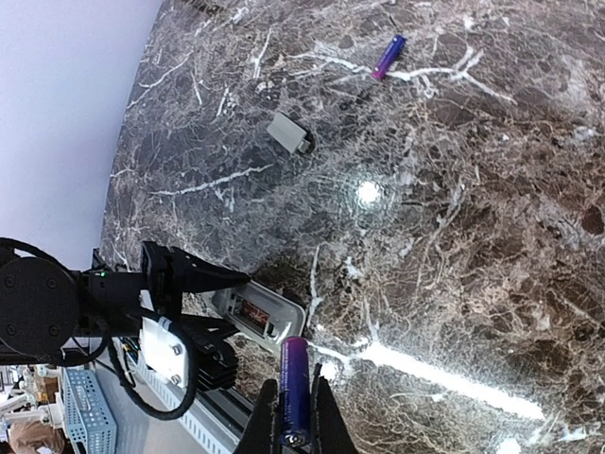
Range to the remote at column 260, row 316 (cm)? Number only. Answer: 28.8
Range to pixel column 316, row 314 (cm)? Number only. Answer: 26.3
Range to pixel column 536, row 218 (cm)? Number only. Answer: 16.0
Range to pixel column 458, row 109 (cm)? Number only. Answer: 19.7
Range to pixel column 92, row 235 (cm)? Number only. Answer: 68.5
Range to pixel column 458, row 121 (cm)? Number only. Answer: 19.7
